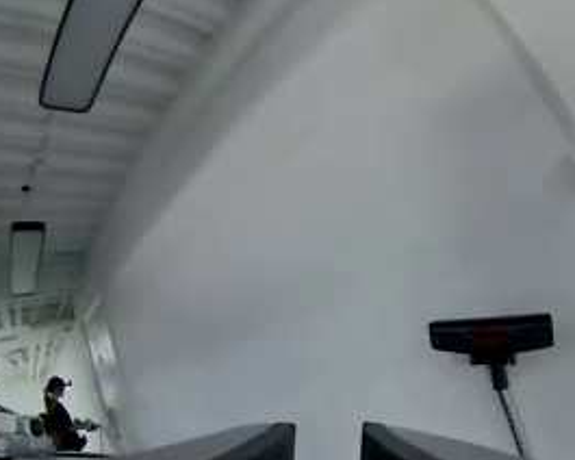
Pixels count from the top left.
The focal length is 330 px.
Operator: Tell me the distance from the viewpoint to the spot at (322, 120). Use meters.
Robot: 1.008 m
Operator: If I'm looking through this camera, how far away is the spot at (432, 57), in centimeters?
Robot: 75.2 cm
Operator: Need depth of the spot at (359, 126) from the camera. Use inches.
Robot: 35.9 in
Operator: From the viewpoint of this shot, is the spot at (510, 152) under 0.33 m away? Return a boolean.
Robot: false
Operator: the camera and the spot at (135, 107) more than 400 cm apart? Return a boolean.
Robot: false
